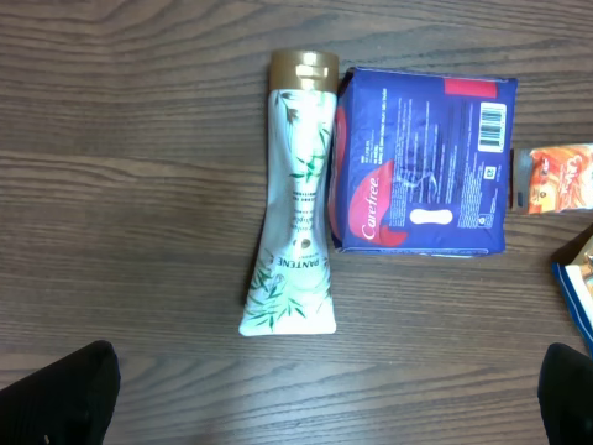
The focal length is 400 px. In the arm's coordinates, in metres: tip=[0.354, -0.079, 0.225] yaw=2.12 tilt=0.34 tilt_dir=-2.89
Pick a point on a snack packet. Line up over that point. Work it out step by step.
Snack packet: pixel (562, 178)
Where the gripper would land: (293, 237)
Error right in the image ≈ 0.207 m
Error up in the image ≈ 0.042 m
Image right, in the arm's axes = (cos(yaw), sin(yaw)) = (cos(2.12), sin(2.12)) = (-0.522, 0.853)
Image up, in the arm's axes = (-sin(yaw), cos(yaw)) = (-0.853, -0.522)
Move = error right * image right + error up * image up = 0.207 * (-0.522, 0.853) + 0.042 * (-0.853, -0.522) = (-0.144, 0.155) m
Goal = tip + move = (0.354, -0.079) + (-0.144, 0.155) = (0.210, 0.076) m
Length of the move = sqrt((-0.144)^2 + 0.155^2) = 0.212 m
Lined up already (within 0.02 m)? 0.212 >= 0.02, so no
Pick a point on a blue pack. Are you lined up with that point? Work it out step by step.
Blue pack: pixel (419, 171)
Where the gripper would land: (293, 237)
Error right in the image ≈ 0.083 m
Error up in the image ≈ 0.046 m
Image right, in the arm's axes = (cos(yaw), sin(yaw)) = (cos(2.12), sin(2.12)) = (-0.522, 0.853)
Image up, in the arm's axes = (-sin(yaw), cos(yaw)) = (-0.853, -0.522)
Move = error right * image right + error up * image up = 0.083 * (-0.522, 0.853) + 0.046 * (-0.853, -0.522) = (-0.083, 0.047) m
Goal = tip + move = (0.354, -0.079) + (-0.083, 0.047) = (0.271, -0.032) m
Length of the move = sqrt((-0.083)^2 + 0.047^2) = 0.095 m
Lined up (within 0.02 m)? 0.095 >= 0.02, so no
